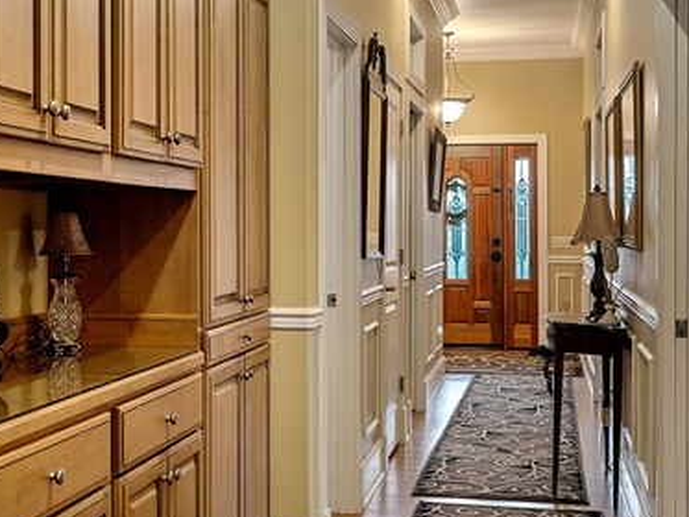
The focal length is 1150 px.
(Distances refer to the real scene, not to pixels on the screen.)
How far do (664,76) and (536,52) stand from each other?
786 centimetres

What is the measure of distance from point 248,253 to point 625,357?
2702mm

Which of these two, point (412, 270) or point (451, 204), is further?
point (451, 204)

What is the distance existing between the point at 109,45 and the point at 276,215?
1540 millimetres

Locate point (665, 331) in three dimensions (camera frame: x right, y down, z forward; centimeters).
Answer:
(105, 24, 386)

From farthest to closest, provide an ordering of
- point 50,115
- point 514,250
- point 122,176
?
1. point 514,250
2. point 122,176
3. point 50,115

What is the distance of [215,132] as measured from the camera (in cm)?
337

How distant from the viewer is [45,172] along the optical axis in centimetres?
226

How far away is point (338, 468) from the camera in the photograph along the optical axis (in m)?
4.97

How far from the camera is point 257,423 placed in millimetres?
3762

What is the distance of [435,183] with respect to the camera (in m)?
8.37

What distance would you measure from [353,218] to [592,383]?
13.0 feet

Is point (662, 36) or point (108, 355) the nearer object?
point (108, 355)

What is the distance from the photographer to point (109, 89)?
2.56 metres

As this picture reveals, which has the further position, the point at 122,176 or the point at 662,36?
the point at 662,36

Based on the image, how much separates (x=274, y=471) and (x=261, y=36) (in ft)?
5.00

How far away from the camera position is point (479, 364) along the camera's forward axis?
418 inches

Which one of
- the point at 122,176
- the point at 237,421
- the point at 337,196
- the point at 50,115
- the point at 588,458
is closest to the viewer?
the point at 50,115

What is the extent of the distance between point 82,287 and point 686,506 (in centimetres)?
205

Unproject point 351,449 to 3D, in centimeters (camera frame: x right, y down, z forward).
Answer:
(3, 83, 497)

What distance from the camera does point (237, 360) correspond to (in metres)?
3.53

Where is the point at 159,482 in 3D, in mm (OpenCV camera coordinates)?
(-459, 559, 2819)

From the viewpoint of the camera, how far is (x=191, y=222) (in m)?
3.22
